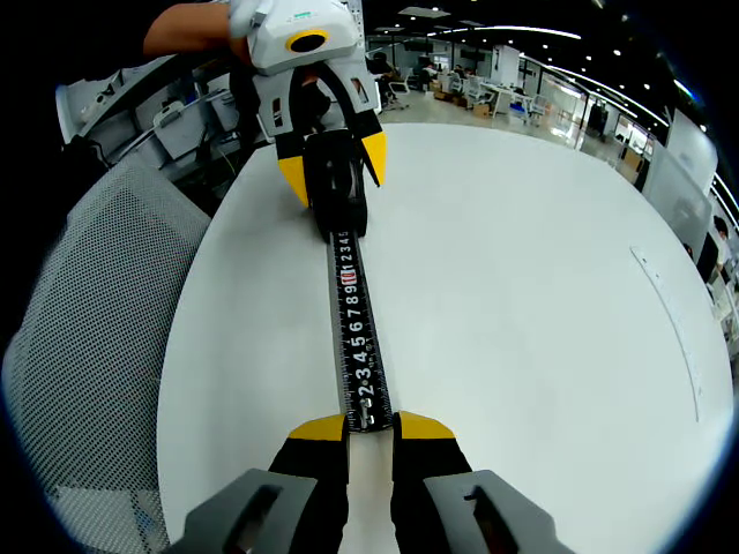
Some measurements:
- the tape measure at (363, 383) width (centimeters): 2.4
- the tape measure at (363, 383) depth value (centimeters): 12.6
